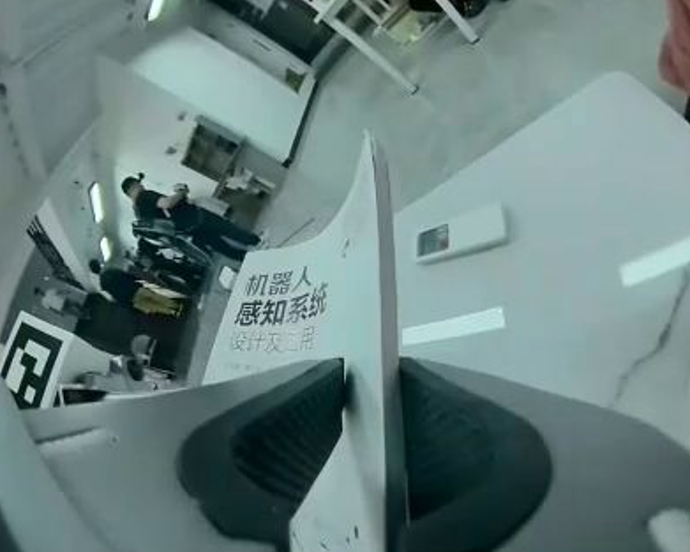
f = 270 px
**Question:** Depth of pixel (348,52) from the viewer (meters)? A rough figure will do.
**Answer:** 3.32 m

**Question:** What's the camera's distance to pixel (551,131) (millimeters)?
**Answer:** 296 mm

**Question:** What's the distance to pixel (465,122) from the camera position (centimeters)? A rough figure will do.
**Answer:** 101 cm

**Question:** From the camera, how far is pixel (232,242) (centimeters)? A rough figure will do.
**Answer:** 267 cm

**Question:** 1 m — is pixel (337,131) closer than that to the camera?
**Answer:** No

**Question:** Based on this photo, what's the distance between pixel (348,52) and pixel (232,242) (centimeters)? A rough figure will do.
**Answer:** 342 cm

